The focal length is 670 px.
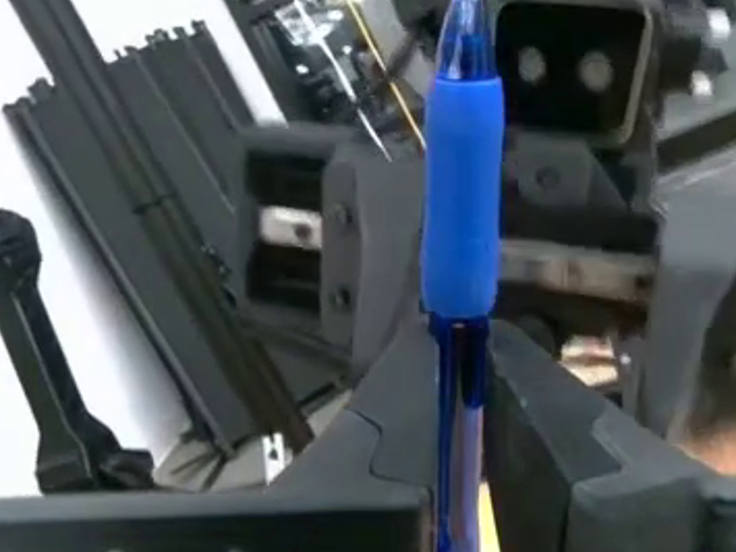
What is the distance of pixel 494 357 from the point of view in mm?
90

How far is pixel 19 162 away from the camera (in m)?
2.920

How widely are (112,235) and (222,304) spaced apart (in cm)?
259.7

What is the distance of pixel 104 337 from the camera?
3.054 m

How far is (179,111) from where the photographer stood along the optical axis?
3147mm

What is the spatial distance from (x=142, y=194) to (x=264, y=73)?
3273 mm

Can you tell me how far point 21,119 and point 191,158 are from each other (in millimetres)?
726

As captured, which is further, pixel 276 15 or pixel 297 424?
pixel 276 15

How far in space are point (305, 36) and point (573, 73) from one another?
11.966 ft

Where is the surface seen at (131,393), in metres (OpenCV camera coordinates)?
(-1.056, 0.519, 3.088)

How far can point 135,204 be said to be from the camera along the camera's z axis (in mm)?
575

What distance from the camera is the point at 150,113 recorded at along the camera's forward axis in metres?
3.058

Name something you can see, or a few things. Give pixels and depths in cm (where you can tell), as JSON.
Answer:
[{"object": "solid blue grip sleeve", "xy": [463, 175], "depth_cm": 8.9}, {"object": "clear blue barrel", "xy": [450, 351]}]

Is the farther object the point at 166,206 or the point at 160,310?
the point at 160,310

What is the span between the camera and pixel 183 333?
119.21 inches

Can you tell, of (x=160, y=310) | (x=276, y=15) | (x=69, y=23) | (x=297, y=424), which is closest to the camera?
(x=69, y=23)

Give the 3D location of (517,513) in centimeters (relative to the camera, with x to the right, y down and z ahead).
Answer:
(1.6, 2.6, 7.4)

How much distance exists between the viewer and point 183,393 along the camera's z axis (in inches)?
120.67
